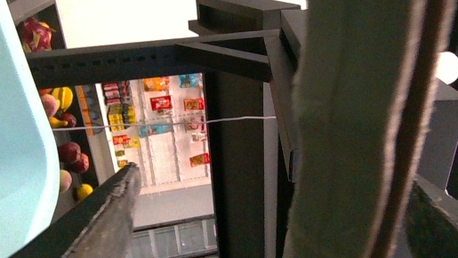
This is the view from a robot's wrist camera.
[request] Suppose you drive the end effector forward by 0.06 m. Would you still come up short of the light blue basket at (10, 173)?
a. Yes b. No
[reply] a
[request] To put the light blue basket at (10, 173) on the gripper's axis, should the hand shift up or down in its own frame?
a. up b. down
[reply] b
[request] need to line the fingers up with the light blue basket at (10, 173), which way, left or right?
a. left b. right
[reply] a
